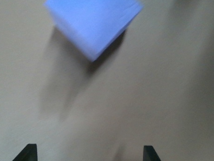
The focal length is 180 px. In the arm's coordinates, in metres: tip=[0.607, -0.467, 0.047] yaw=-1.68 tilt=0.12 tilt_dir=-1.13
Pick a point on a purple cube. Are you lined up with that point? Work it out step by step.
Purple cube: pixel (93, 13)
Where the gripper would land: (88, 137)
Offset right in the picture ~ 0.005 m
Offset up in the picture ~ 0.124 m
Picture right, in the arm's axes = (cos(yaw), sin(yaw)) = (cos(-1.68), sin(-1.68)) = (-0.109, -0.994)
Picture up, in the arm's axes = (-sin(yaw), cos(yaw)) = (0.994, -0.109)
Move = offset right * picture right + offset up * picture up = 0.005 * (-0.109, -0.994) + 0.124 * (0.994, -0.109) = (0.123, -0.018) m
Target = tip + move = (0.607, -0.467) + (0.123, -0.018) = (0.730, -0.485) m
Length of the move = sqrt(0.123**2 + (-0.018)**2) = 0.124 m
Lined up (within 0.02 m)? 0.124 >= 0.02, so no
